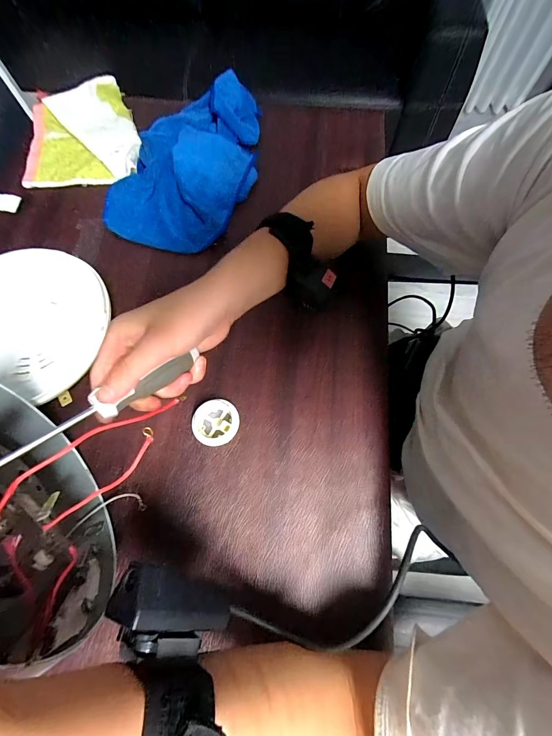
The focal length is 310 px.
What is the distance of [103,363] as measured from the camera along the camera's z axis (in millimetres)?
233

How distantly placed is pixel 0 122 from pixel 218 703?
739 millimetres

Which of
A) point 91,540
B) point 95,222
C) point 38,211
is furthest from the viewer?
point 38,211

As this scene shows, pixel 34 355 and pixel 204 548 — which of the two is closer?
pixel 204 548

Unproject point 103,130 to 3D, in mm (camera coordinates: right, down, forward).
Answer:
(-273, -376, 486)

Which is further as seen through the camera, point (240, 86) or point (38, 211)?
point (240, 86)

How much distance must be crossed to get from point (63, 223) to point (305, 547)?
0.55 metres

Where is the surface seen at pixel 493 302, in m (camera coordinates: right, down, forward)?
(0.164, -0.050, 0.231)

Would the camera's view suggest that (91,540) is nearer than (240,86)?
Yes

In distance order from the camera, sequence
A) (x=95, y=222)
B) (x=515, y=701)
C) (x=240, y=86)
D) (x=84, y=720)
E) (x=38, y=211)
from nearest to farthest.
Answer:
(x=84, y=720) < (x=515, y=701) < (x=95, y=222) < (x=38, y=211) < (x=240, y=86)

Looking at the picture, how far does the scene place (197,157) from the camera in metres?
0.43

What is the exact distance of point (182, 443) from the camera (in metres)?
0.33

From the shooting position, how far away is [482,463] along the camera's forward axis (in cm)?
23.6

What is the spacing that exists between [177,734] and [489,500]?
0.22 metres

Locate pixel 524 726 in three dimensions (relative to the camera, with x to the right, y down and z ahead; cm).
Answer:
(12.2, 17.6, 15.1)

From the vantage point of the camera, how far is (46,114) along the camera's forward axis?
0.49m

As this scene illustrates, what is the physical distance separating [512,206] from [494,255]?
3.5 cm

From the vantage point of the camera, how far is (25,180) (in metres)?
0.47

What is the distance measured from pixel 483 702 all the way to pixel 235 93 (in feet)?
2.43

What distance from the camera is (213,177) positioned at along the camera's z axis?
0.43 metres

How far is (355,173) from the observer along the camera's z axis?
0.33 meters

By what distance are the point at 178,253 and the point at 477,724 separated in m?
0.48

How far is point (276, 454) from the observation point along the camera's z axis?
0.32 meters
